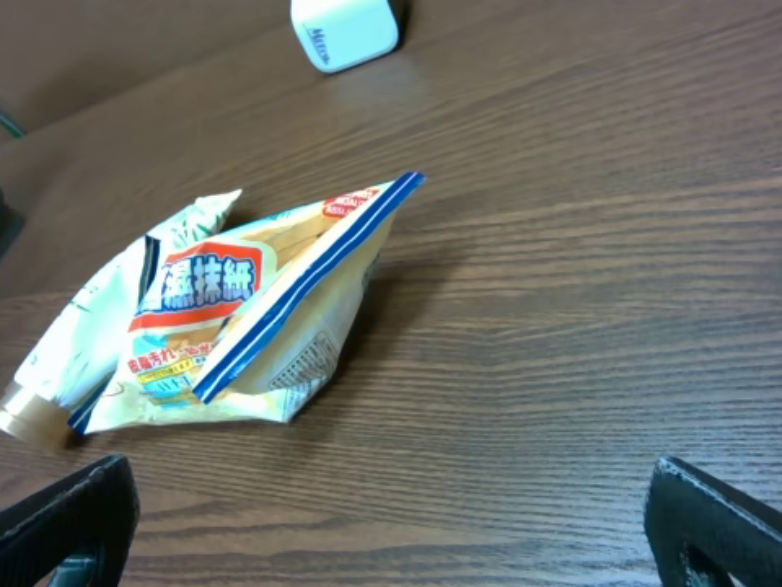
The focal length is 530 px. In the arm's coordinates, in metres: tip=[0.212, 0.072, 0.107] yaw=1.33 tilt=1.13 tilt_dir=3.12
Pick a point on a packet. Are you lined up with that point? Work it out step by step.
Packet: pixel (241, 320)
Where the gripper would land if lowered vertically: (534, 585)
Offset right in the picture ≈ -0.095 m
Offset up in the picture ≈ 0.097 m
Picture right, in the arm's axes = (cos(yaw), sin(yaw)) = (cos(1.33), sin(1.33)) = (0.238, 0.971)
Picture up, in the arm's axes = (-sin(yaw), cos(yaw)) = (-0.971, 0.238)
Move = offset right × picture right + offset up × picture up = -0.095 × (0.238, 0.971) + 0.097 × (-0.971, 0.238) = (-0.117, -0.069) m
New position = tip + move = (0.212, 0.072) + (-0.117, -0.069) = (0.095, 0.003) m
Length of the move = √((-0.117)² + (-0.069)²) = 0.136 m
Lined up (within 0.02 m)? 0.136 ≥ 0.02, so no
